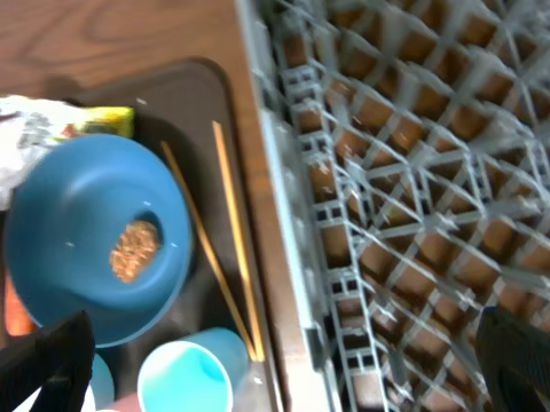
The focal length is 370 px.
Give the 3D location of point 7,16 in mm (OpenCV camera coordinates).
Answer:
(-332, -236, 468)

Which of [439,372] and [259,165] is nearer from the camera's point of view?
[439,372]

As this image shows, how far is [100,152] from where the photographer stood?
380 mm

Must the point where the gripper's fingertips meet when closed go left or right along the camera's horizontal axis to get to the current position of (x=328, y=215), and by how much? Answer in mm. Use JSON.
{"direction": "right", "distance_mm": 46}

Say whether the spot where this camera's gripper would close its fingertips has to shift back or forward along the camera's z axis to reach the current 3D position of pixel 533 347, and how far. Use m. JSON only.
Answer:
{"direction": "back", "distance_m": 0.029}

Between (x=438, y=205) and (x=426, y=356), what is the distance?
13.4cm

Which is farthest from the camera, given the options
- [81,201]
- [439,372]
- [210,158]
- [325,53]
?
[81,201]

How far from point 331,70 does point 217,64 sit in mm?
125

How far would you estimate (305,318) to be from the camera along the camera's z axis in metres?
0.257

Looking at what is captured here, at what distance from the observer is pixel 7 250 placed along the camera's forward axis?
378 mm

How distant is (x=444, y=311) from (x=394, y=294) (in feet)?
0.141

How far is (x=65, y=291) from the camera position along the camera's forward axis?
1.319ft

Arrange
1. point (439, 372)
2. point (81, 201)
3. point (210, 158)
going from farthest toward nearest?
point (81, 201), point (210, 158), point (439, 372)

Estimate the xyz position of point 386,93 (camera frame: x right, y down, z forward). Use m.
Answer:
(0.104, -0.105, 0.340)

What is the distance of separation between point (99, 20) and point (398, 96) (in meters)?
0.353

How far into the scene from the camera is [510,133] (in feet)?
1.004

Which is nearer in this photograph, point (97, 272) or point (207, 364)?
point (207, 364)

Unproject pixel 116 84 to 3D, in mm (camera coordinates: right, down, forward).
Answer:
(-177, -137, 420)

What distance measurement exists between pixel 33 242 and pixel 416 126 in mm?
402

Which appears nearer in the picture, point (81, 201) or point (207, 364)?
point (207, 364)

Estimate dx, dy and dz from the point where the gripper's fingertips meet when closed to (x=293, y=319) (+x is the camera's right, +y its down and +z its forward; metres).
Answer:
(0.015, 0.075, 0.261)

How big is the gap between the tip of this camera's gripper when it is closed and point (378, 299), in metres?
0.255

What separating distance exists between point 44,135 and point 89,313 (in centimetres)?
19.9

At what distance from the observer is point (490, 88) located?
316 millimetres

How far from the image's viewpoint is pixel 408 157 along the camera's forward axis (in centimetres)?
32.9

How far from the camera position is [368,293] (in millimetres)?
335

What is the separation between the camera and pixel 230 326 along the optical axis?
1.208ft
